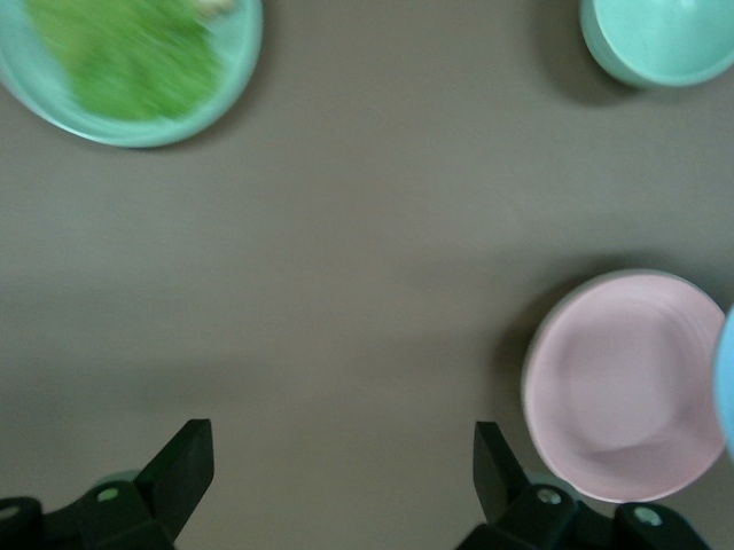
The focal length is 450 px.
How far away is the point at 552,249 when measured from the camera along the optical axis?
39.6cm

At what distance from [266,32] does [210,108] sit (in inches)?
3.11

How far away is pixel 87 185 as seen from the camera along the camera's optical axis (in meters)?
0.359

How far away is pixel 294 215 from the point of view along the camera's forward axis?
1.230 feet

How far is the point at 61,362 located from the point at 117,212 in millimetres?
135

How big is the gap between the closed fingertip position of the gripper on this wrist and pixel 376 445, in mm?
252

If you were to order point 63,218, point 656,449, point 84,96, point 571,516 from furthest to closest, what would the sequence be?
1. point 656,449
2. point 63,218
3. point 84,96
4. point 571,516

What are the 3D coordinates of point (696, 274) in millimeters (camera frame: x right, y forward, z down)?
(303, 409, -5)

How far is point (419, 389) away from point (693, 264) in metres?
0.279

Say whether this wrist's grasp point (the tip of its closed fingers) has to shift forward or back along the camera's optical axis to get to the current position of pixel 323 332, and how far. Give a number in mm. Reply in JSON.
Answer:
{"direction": "forward", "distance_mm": 222}

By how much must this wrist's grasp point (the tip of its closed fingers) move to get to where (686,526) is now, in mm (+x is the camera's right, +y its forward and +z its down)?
(77, -70, -10)

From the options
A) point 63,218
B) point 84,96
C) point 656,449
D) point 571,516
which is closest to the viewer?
point 571,516

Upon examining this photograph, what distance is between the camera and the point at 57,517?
0.106 meters

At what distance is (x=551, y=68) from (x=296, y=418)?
1.239 ft

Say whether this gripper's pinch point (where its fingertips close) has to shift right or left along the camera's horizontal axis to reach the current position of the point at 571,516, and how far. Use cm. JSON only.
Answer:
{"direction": "right", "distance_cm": 5.6}

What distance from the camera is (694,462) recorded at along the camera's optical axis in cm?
37.4

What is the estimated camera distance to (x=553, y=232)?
1.294ft

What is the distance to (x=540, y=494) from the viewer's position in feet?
0.349

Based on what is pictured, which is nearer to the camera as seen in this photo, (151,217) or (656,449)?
(151,217)

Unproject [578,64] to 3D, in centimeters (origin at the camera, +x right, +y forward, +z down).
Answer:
(18.1, 38.3, -18.7)

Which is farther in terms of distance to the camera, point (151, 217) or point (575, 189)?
point (575, 189)

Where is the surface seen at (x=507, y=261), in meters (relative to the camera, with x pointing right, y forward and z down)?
(0.121, 0.394, -0.016)

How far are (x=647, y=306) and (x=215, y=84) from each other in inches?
15.99

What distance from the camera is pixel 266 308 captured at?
38.1 centimetres

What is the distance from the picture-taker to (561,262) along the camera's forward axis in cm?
39.8

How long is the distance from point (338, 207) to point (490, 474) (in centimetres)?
28.3
